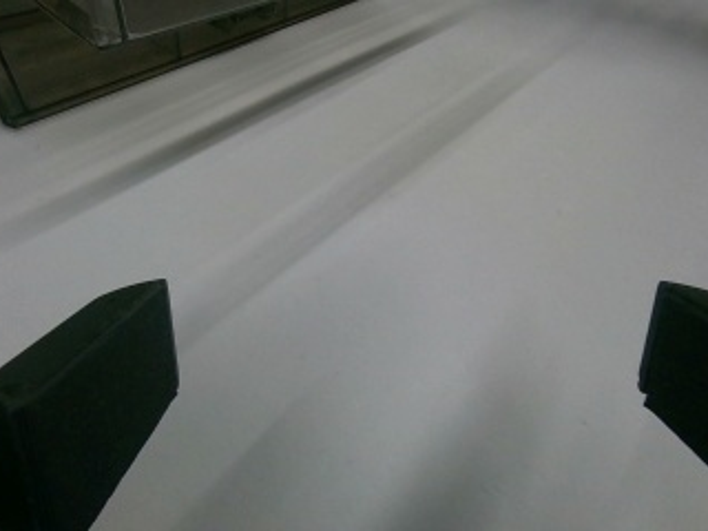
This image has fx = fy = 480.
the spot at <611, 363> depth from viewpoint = 15.1 cm
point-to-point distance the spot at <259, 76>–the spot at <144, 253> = 12.4 cm
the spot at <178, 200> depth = 17.7 cm
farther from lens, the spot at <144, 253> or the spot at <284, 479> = the spot at <144, 253>
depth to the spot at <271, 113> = 22.0 cm
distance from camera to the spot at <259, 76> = 24.0 cm
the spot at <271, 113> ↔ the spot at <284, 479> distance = 16.0 cm
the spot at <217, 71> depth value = 23.8 cm
